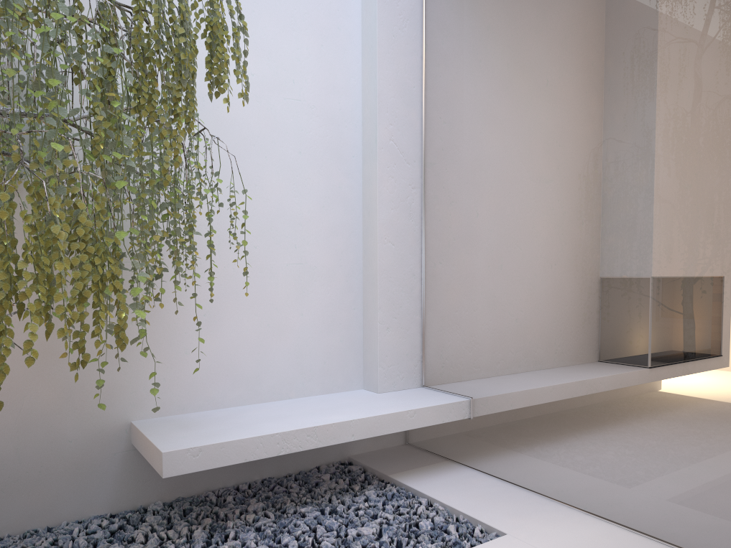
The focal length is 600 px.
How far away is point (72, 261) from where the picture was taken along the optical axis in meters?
1.66

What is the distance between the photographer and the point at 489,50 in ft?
10.2

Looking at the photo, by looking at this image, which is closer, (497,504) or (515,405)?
(497,504)

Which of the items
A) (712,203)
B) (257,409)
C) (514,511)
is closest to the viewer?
(712,203)

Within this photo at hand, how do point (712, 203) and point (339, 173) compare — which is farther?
point (339, 173)

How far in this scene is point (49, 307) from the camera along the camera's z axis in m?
1.62

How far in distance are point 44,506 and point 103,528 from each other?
27cm

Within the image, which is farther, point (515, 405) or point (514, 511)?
point (515, 405)

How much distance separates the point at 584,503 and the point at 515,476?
0.48 m

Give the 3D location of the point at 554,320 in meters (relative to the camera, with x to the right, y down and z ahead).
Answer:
(0.84, 0.21, 2.64)

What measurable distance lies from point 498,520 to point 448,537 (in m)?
0.23

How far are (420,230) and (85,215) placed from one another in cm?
218

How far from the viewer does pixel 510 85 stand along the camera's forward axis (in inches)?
116

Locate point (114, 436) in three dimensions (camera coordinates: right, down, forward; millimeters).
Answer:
(-1101, 757, 3157)

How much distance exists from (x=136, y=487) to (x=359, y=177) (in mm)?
1927

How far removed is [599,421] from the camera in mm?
2383

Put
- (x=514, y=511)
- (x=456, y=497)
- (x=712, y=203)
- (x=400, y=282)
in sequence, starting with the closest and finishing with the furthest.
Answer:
1. (x=712, y=203)
2. (x=514, y=511)
3. (x=456, y=497)
4. (x=400, y=282)

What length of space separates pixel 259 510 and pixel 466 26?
2.62 meters

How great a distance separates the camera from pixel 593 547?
2.12 meters

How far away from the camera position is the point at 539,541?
7.31 ft

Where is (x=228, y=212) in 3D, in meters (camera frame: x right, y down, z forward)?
(-0.67, -0.30, 3.39)

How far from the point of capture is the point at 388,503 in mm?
2886

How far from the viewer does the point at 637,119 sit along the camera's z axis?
7.36 feet
